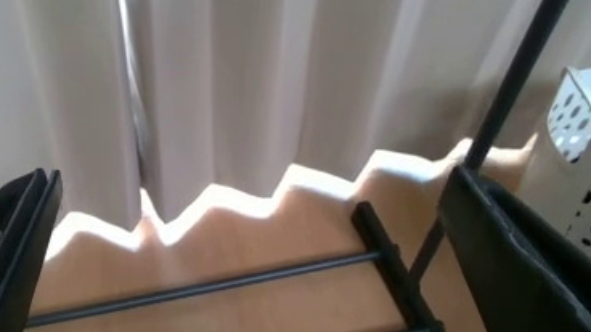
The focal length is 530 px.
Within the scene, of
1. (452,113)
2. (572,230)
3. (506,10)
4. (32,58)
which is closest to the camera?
(32,58)

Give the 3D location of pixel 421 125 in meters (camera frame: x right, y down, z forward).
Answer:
(0.245, -0.078, 1.116)

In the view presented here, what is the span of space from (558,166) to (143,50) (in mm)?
618

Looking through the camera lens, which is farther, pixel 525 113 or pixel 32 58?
pixel 525 113

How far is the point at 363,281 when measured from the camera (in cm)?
97.7

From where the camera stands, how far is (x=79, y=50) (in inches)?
28.16

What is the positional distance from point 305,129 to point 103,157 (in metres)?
0.394

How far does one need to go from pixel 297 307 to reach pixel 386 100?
0.395 meters

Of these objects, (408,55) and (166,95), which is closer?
(166,95)

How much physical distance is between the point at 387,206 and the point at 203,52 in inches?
20.74

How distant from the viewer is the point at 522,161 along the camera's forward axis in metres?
1.223

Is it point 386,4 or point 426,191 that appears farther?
point 426,191

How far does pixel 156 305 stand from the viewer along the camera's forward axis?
34.88 inches

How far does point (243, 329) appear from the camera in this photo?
875mm

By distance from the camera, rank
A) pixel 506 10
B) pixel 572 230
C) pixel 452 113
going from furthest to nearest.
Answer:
pixel 452 113 > pixel 506 10 > pixel 572 230

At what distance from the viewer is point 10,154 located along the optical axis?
2.561ft

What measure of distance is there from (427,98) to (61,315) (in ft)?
2.563

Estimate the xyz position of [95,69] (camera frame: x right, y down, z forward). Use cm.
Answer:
(-28.5, -13.9, 73.2)

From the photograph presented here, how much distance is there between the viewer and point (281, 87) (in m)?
0.880

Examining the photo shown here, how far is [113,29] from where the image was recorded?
0.695m

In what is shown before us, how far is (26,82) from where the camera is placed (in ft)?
2.435

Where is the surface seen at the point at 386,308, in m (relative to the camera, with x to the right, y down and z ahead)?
(0.156, 0.251, 0.942)

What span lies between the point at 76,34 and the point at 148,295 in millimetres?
452
